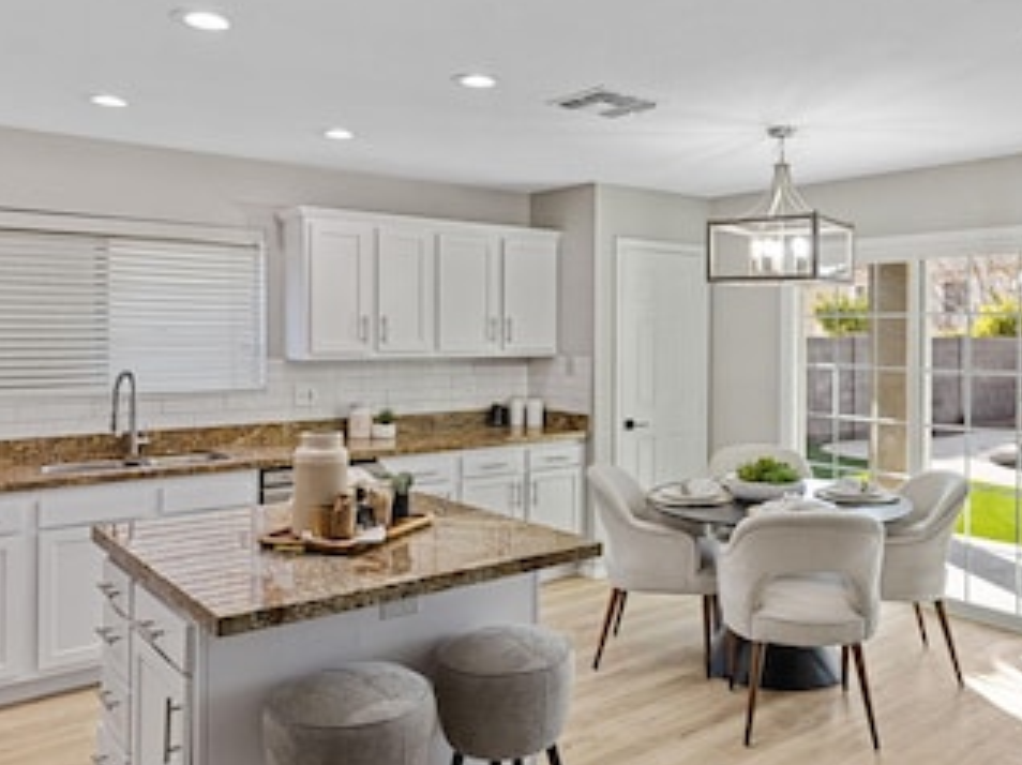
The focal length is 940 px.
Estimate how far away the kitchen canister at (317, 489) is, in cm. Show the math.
Endpoints: (324, 432), (320, 534)
True span ≈ 29.2 cm
Span in pixels = √((324 - 320)² + (534 - 432)²) = 102 px
Distance = focal length × true span / span in pixels = 940 × 29.2 / 102 = 269.1 cm
